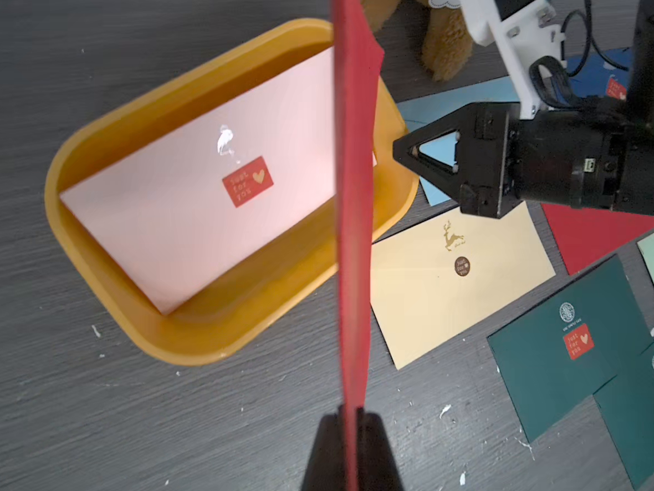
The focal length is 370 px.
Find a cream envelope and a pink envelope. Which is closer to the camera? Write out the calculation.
Cream envelope: at (453, 268), depth: about 38.5 cm
Pink envelope: at (220, 185), depth: about 27.6 cm
Depths: 27.6 < 38.5
Closer to the camera: pink envelope
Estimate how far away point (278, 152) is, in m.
0.295
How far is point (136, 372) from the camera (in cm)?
28.6
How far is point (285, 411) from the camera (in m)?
0.313
